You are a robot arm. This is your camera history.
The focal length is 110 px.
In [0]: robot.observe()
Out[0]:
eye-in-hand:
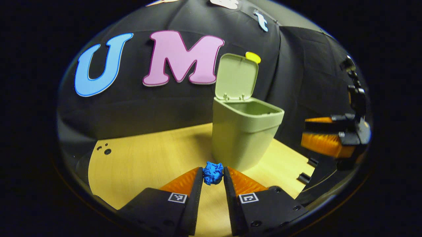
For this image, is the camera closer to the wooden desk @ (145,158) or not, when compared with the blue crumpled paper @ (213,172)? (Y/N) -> N
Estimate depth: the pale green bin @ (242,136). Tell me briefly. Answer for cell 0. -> The pale green bin @ (242,136) sits about 25.7 centimeters away.
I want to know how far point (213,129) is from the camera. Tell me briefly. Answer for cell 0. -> It's roughly 39.5 centimeters from the lens.
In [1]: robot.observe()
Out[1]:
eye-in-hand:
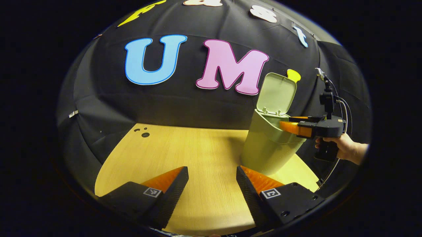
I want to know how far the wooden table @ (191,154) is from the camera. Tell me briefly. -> Estimated at 47.9 centimeters.
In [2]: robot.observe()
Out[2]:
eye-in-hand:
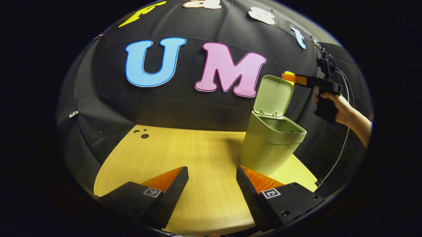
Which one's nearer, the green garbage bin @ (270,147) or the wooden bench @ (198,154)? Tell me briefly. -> The green garbage bin sits closer.
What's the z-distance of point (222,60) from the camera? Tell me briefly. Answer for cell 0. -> About 30.8 centimeters from the camera.
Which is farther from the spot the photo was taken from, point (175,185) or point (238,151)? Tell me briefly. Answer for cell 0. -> Farther: point (238,151)
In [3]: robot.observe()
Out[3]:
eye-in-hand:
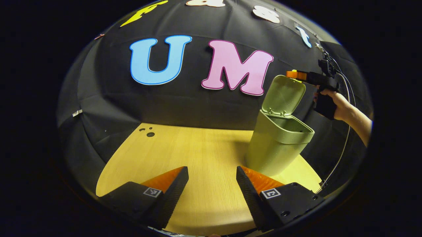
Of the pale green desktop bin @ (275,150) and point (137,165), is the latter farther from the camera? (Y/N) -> Y
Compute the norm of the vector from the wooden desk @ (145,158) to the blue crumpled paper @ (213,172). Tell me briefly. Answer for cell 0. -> It comes to 39.4 centimeters.
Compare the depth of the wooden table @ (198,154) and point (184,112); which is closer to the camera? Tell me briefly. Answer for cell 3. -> The closer one is the wooden table @ (198,154).
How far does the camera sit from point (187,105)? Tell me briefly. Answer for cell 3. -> I'd say 54.3 centimeters.
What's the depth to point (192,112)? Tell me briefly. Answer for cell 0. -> Around 55.7 centimeters.
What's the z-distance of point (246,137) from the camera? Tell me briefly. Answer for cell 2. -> That's 43.3 centimeters.
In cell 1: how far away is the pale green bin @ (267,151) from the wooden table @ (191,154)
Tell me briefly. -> 33.8 centimeters or so.
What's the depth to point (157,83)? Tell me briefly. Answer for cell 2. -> Depth: 42.3 centimeters.
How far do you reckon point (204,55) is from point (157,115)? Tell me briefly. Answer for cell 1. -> Somewhere around 44.4 centimeters.
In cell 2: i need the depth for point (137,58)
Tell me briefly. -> Point (137,58) sits about 31.7 centimeters away.
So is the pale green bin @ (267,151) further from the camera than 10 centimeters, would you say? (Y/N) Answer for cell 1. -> Y
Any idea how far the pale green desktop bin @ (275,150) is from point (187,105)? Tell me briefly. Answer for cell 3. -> ~46.8 centimeters
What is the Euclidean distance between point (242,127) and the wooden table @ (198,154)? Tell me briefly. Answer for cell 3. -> Around 34.6 centimeters, point to point.
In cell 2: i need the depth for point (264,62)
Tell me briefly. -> Point (264,62) sits about 42.4 centimeters away.
